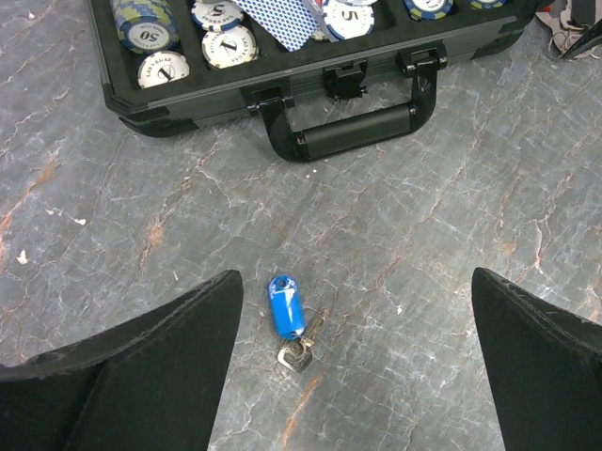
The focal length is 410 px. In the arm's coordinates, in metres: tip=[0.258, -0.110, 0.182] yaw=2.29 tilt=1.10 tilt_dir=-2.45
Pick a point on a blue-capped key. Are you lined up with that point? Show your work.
Blue-capped key: at (282, 288)
Going straight down, the gripper lands at: (343, 298)
Gap right in the image: about -0.046 m
Gap up in the image: about 0.007 m
Image right, in the arm's axes = (cos(yaw), sin(yaw)) = (cos(2.29), sin(2.29)) = (-0.659, 0.752)
Image up, in the arm's axes = (-sin(yaw), cos(yaw)) = (-0.752, -0.659)
Move = gap right * image right + gap up * image up = -0.046 * (-0.659, 0.752) + 0.007 * (-0.752, -0.659) = (0.025, -0.039) m
Goal = tip + move = (0.258, -0.110) + (0.025, -0.039) = (0.283, -0.149) m
Distance to move = sqrt(0.025^2 + (-0.039)^2) = 0.046 m
Lined up (within 0.02 m)? 0.046 >= 0.02, so no
